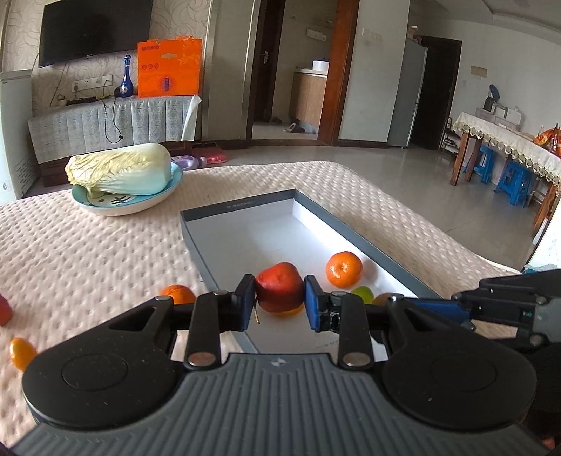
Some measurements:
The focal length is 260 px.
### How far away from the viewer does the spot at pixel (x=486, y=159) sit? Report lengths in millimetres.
2630 millimetres

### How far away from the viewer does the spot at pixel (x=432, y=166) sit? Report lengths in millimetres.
2804 millimetres

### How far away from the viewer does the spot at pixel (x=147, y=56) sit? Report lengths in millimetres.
1211 millimetres

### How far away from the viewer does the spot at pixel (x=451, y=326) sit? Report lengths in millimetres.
67 millimetres

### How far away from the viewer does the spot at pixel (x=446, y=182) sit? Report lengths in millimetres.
2358 millimetres

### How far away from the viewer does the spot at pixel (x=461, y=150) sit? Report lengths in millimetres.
2051 millimetres

